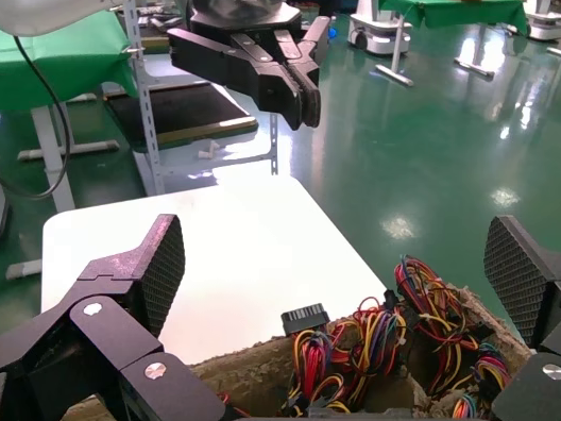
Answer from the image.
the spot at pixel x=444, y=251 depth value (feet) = 6.6
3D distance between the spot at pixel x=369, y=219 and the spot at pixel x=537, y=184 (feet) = 3.3
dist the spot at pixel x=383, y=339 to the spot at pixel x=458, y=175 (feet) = 7.6
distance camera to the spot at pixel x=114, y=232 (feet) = 3.2
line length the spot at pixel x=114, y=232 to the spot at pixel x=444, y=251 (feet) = 4.9
